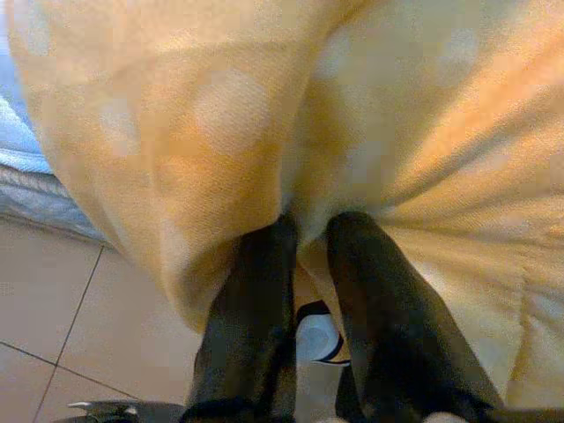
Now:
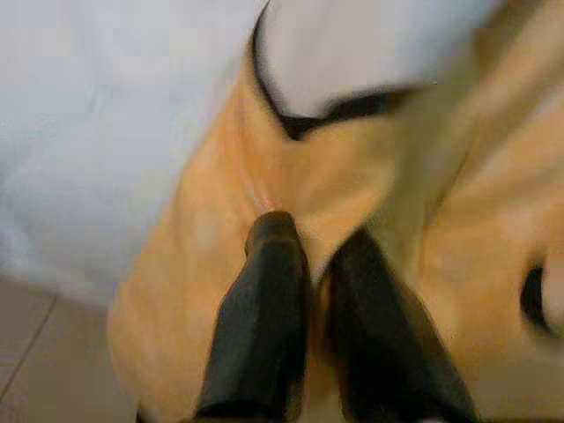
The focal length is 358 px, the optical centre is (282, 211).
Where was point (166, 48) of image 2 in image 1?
out of view
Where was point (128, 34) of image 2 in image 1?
out of view
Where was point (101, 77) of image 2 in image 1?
out of view
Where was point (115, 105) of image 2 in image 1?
out of view
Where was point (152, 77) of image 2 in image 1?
out of view
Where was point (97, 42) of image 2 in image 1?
out of view
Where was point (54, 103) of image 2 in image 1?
out of view
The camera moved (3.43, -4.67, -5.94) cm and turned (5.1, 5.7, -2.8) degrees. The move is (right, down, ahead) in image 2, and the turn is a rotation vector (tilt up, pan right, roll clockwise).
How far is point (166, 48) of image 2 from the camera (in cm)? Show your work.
In image 1: out of view, so can't triangulate
Depth ≈ 17.2 cm
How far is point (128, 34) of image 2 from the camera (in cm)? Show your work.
In image 1: out of view, so can't triangulate
Depth ≈ 17.9 cm
